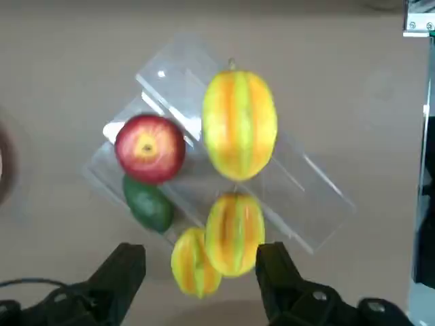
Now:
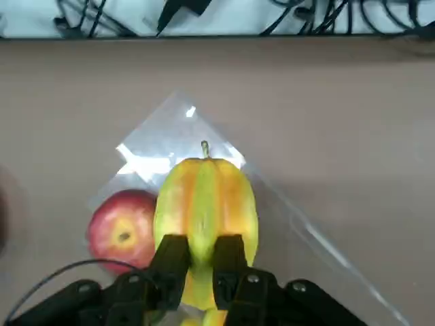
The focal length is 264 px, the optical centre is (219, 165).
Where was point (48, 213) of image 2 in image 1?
[54, 151]
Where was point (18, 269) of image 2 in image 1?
[30, 202]
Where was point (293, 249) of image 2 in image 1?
[272, 175]
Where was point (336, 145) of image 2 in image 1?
[308, 88]
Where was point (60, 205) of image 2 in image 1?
[64, 144]
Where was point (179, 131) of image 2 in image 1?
[187, 63]
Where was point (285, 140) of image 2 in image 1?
[266, 83]
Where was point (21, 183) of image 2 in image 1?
[24, 123]
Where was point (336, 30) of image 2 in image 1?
out of view
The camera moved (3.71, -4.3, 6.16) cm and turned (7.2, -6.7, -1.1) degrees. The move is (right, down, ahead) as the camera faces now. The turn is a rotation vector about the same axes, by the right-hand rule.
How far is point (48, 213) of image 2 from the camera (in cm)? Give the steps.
In image 1: (54, 151)
Lens distortion: small
With the camera's turn undone = (54, 151) rotated by (-7.2, 6.7, 1.1) degrees = (94, 181)
Disparity in x = 94 - 48 = 46 px
Pixels from centre = 94 - 219 = -125 px
Depth = (focal length * move right - pixels from centre * move ahead) / disparity = (264 * 3.71 - (-125) * 6.16) / 46 = (979.44 - (-770)) / 46 = 1749.44 / 46 = 38.0 cm
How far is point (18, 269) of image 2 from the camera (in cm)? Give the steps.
In image 1: (30, 202)
Lens distortion: small
With the camera's turn undone = (30, 202) rotated by (-7.2, 6.7, 1.1) degrees = (69, 229)
Disparity in x = 69 - 18 = 51 px
Pixels from centre = 69 - 219 = -150 px
Depth = (focal length * move right - pixels from centre * move ahead) / disparity = (264 * 3.71 - (-150) * 6.16) / 51 = (979.44 - (-924)) / 51 = 1903.44 / 51 = 37.3 cm
